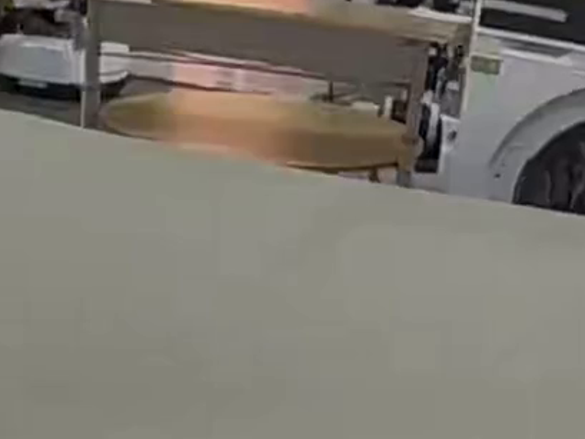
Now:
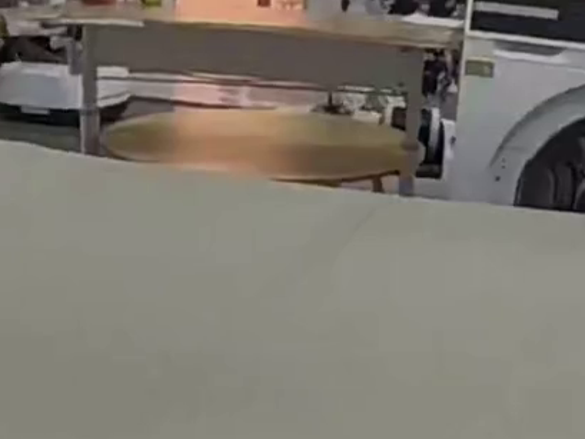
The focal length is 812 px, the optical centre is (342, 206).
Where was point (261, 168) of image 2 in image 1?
[259, 152]
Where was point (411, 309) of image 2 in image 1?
[416, 299]
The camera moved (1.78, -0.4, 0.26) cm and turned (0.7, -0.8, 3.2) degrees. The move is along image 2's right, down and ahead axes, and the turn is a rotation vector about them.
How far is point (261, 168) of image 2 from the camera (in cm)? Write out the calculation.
Same point in image 1: (259, 152)
Lens distortion: small
Without the rotation = (259, 152) rotated by (-0.7, 0.8, -3.2) degrees = (268, 166)
Parallax in x = 268 - 261 = 7 px, too small to triangulate
Depth ~ 167.1 cm
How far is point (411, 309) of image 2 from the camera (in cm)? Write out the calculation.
Same point in image 1: (416, 299)
Lens distortion: small
Without the rotation = (416, 299) rotated by (-0.7, 0.8, -3.2) degrees = (433, 305)
Parallax in x = 433 - 411 = 22 px
Pixels from centre = 433 - 342 = 91 px
Depth = (focal length * move right - pixels from centre * move ahead) / parallax = (812 * 1.78 - 91 * 0.26) / 22 = (1445.36 - 23.66) / 22 = 1421.7 / 22 = 64.6 cm
